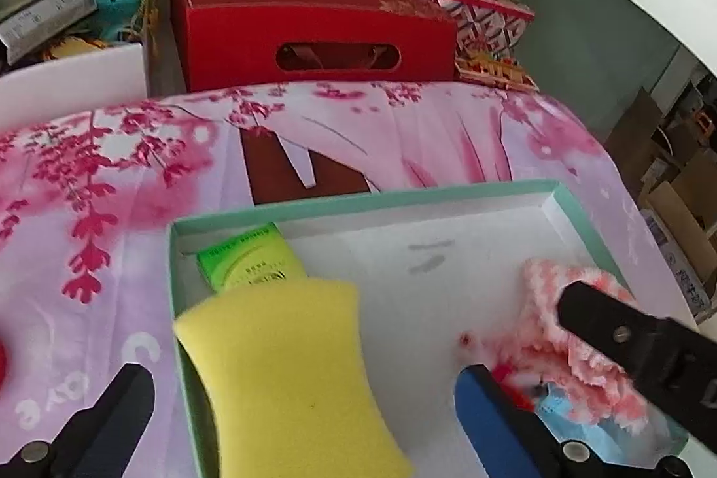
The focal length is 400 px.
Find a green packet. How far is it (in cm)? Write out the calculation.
Pixel: (248, 257)
Edges: (203, 277), (291, 248)
Apparent span = sqrt((291 - 203)**2 + (277 - 248)**2) = 93 px
Physical span ~ 4.8 cm
Depth = focal length * physical span / apparent span = 400 * 4.8 / 93 = 20.6 cm
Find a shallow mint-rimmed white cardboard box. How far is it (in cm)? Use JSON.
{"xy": [369, 202], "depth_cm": 23.9}
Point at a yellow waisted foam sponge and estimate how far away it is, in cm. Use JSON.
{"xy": [297, 411], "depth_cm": 13.8}
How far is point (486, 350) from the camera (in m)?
0.212
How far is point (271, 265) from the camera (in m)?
0.204
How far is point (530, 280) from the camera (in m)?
0.230
